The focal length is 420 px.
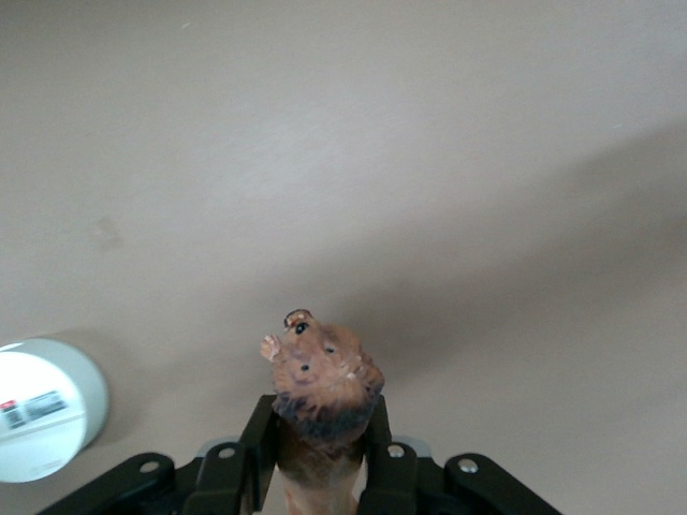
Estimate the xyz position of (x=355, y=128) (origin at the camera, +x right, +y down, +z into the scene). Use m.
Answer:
(0.008, -0.118, 0.365)

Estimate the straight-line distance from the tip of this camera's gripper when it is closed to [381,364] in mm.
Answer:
238

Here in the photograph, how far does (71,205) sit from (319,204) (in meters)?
0.218

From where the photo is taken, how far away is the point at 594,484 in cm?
42.3

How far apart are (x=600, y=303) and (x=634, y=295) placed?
3.5 cm

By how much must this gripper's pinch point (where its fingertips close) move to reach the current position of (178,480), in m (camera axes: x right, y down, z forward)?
(-0.035, -0.003, -0.052)

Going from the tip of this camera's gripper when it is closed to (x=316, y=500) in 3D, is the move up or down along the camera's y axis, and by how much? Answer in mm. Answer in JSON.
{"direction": "down", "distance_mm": 18}

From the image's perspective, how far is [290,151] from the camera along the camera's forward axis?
1.198 feet

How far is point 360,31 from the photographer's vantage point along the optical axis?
13.95 inches

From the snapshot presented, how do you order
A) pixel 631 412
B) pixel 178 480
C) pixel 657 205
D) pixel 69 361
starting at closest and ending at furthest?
pixel 178 480 → pixel 69 361 → pixel 657 205 → pixel 631 412

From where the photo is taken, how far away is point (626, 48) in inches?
14.42

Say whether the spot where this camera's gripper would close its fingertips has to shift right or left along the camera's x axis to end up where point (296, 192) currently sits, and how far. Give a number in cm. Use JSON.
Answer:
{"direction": "left", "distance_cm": 3.4}

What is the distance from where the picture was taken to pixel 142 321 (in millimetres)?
379

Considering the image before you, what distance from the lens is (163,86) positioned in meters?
0.353

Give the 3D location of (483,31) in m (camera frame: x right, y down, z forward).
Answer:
(0.119, -0.201, 0.359)

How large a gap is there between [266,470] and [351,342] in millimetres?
50

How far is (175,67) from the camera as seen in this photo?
1.153ft

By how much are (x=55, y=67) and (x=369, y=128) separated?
0.886 feet

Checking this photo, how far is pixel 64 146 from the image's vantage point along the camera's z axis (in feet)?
1.167

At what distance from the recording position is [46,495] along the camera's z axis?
39.7 cm

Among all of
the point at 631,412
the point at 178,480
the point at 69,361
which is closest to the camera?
the point at 178,480

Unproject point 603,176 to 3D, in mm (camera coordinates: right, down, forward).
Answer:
(237, -79, 381)

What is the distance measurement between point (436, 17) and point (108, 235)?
13.55 inches

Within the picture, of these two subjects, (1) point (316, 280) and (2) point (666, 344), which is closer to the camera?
(1) point (316, 280)

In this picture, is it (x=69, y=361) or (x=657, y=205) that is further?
(x=657, y=205)

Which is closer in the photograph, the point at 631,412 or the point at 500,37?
the point at 500,37

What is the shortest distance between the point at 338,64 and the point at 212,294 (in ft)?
0.761
